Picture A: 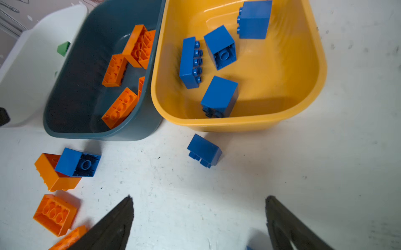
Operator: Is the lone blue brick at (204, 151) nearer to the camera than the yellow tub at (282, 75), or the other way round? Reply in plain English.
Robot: The lone blue brick is closer.
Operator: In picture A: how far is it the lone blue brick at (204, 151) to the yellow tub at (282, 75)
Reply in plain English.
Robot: Close to 5.4 in.
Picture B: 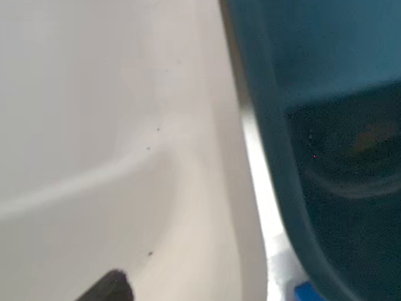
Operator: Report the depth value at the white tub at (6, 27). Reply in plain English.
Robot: About 5.3 in from the camera.
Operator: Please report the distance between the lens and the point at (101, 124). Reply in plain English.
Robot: Close to 5.6 in.
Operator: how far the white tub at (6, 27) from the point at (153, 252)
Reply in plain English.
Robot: Roughly 3.2 in in a straight line.
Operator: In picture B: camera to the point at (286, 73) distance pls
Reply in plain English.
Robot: Somewhere near 5.5 in.
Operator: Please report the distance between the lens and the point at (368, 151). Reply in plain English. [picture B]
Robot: Looks like 5.8 in.
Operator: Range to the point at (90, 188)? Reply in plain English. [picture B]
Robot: I'd estimate 5.8 in.
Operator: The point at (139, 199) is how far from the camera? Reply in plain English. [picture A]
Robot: It's roughly 7.4 in from the lens.
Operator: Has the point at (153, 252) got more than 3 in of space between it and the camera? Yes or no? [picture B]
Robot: Yes.
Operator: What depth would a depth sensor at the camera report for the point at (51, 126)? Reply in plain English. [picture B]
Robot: The camera is 5.6 in from the point at (51, 126).
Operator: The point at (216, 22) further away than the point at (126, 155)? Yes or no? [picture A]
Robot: Yes.
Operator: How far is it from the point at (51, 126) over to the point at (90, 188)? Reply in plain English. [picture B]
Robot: 0.9 in or so.
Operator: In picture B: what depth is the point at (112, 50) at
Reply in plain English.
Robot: It's 5.4 in away.
